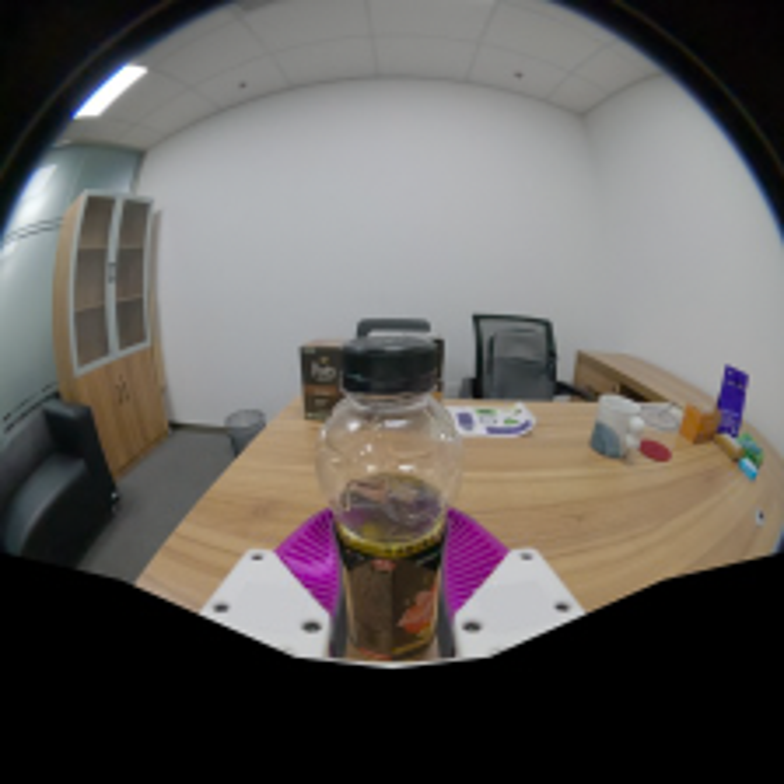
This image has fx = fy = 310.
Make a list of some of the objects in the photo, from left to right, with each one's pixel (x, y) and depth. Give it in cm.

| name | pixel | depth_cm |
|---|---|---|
| gray trash can | [243, 425] | 181.1 |
| dark brown box | [320, 358] | 54.9 |
| black mesh office chair | [516, 358] | 124.3 |
| white mug | [617, 421] | 41.5 |
| wooden cabinet | [638, 379] | 90.5 |

